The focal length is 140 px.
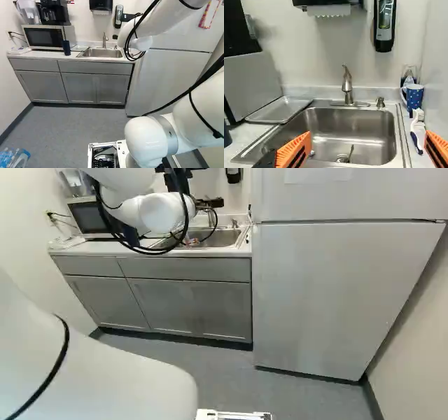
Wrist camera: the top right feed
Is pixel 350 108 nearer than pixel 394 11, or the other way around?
pixel 394 11

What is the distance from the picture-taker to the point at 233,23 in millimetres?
824

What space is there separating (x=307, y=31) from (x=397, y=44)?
541 mm

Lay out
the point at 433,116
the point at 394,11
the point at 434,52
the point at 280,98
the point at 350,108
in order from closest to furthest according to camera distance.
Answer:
the point at 433,116 < the point at 434,52 < the point at 394,11 < the point at 350,108 < the point at 280,98

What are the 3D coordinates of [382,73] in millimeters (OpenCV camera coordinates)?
(289, -68, 888)

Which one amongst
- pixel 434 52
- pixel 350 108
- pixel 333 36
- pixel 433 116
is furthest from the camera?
pixel 333 36

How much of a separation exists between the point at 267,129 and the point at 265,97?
0.873 feet

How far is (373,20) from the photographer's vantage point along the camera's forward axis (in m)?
0.824

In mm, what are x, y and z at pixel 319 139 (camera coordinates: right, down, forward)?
(-103, 353, 906)

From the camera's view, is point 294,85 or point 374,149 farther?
point 294,85

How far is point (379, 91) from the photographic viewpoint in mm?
897

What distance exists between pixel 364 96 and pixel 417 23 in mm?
519

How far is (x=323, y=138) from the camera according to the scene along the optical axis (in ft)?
2.985

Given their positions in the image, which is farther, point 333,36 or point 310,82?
point 310,82

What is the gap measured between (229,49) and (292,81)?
381mm

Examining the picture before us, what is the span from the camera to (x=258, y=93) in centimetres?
91.3

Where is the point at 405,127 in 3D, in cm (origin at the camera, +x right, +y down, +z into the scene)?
(31.1, 19.8, 58.7)

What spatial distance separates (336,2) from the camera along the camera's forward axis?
2.166 feet

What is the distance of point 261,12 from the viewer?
1022 mm

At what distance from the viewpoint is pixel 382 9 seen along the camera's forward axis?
2.329ft

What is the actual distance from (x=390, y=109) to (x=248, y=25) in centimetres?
89.2

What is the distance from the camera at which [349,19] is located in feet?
2.847

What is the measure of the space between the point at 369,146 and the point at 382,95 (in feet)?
1.065
